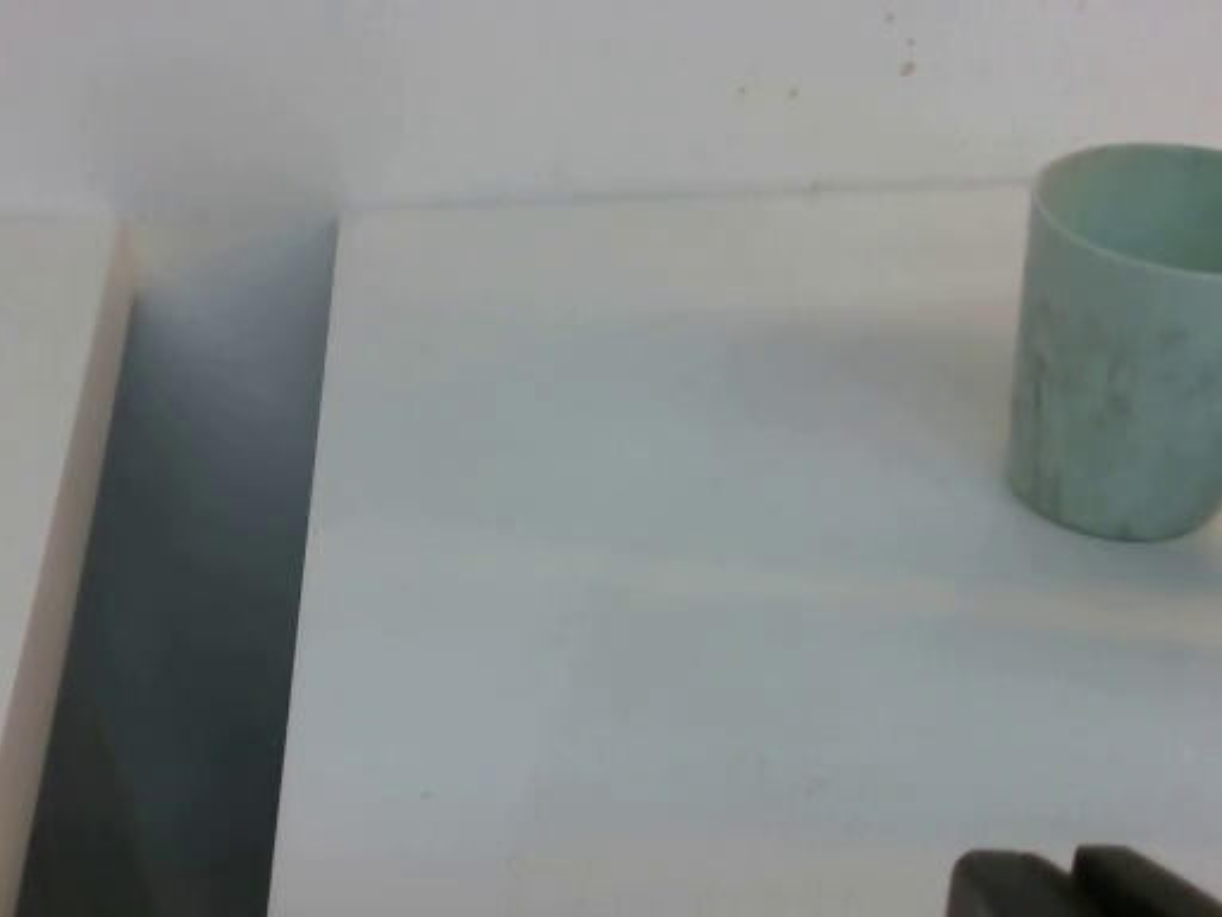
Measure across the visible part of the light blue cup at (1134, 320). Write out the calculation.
Physical size: about 11.0 cm
Edges: (1134, 144), (1134, 538)
Apparent size = 538 - 144 = 394 px
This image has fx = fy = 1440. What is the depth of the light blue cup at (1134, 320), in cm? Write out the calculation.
Distance from the camera = focal length * physical size / apparent size = 1440 * 11.0 / 394 = 40.2 cm
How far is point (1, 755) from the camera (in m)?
0.358
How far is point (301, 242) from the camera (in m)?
0.608
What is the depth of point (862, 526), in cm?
42.3
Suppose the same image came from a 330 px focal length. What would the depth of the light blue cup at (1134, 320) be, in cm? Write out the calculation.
Distance from the camera = focal length * physical size / apparent size = 330 * 11.0 / 394 = 9.2 cm
